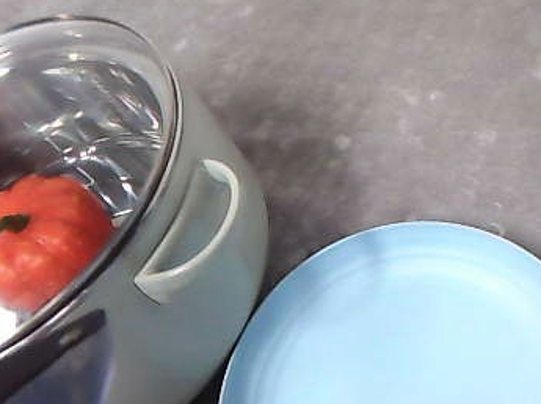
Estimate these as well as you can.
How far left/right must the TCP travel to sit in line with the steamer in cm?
Around 7.8 cm left.

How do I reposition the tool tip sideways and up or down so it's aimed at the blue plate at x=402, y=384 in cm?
3.6 cm right and 16.2 cm down, roughly.

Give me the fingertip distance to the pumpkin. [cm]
The pumpkin is 29.2 cm away.

